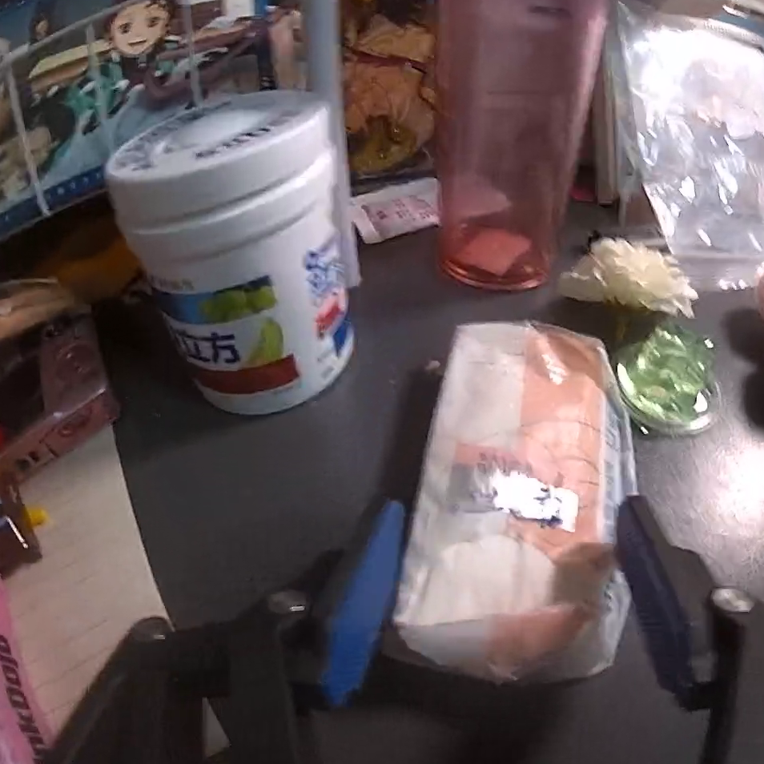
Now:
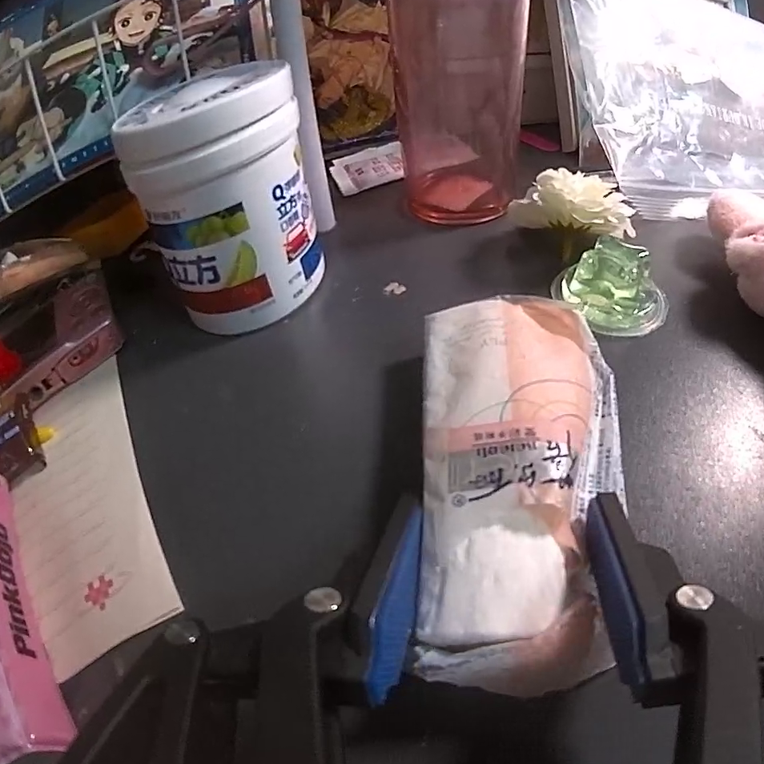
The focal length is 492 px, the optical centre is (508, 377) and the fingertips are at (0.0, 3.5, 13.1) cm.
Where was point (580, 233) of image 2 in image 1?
[638, 314]
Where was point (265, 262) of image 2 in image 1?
[292, 340]
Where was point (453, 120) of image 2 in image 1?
[502, 173]
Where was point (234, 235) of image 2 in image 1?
[258, 312]
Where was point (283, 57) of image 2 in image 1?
[314, 89]
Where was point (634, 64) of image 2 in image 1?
[683, 115]
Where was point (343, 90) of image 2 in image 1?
[365, 120]
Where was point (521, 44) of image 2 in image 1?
[584, 91]
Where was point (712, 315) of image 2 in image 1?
out of view
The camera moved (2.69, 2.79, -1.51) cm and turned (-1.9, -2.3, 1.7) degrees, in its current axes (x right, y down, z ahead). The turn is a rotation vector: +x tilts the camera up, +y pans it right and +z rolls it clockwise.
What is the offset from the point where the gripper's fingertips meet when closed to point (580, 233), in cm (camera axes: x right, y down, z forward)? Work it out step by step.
In image 1: (638, 314)
Lens distortion: small
Corrected for the turn = (638, 314) rotated by (1.9, 2.3, -1.7) degrees = (658, 292)
Disparity in x = 658 - 580 = 78 px
Pixels from centre = 658 - 508 = 150 px
Depth = (focal length * move right - pixels from centre * move ahead) / disparity = (492 * 2.69 - 150 * (-1.51)) / 78 = (1323.48 - (-226.5)) / 78 = 1549.98 / 78 = 19.9 cm
Right of the camera ≈ 3.0 cm
Down from the camera ≈ -6.1 cm
From the fingertips = (right, down, depth) - fingertips = (3.0, -6.1, 19.9) - (0.0, 3.5, 13.1) = (3.0, -9.6, 6.8) cm
Between the fingers? no
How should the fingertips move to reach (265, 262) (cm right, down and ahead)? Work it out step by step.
In image 1: (292, 340)
Lens distortion: too large to triangulate
Depth ≈ 16.1 cm
Right of the camera ≈ -8.9 cm
Down from the camera ≈ -4.2 cm
From the fingertips = (right, down, depth) - fingertips = (-8.9, -4.2, 16.1) - (0.0, 3.5, 13.1) = (-8.9, -7.7, 3.0) cm
Between the fingers? no
